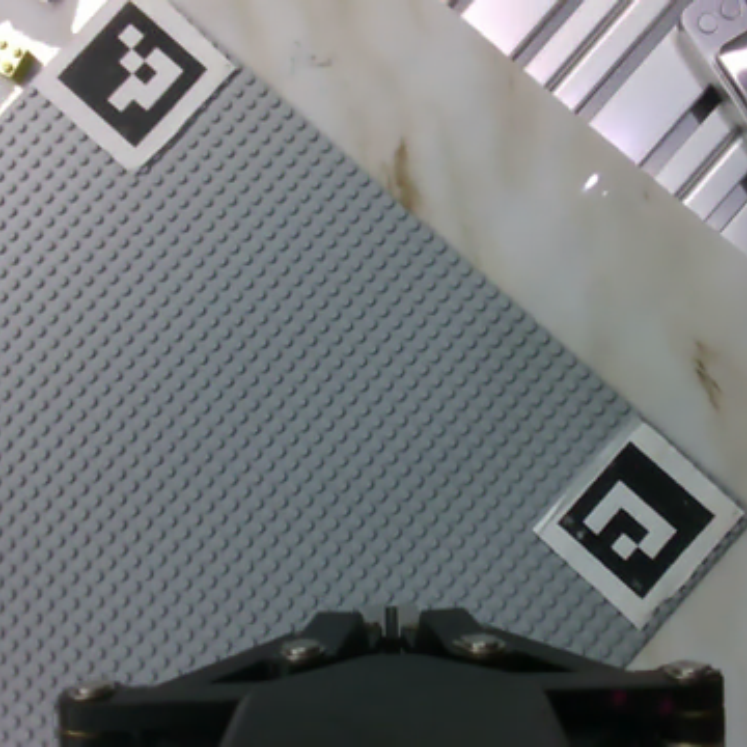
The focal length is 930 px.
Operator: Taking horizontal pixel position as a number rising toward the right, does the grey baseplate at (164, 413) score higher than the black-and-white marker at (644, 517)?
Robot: No
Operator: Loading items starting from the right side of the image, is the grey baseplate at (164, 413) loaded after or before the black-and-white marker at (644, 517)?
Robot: After
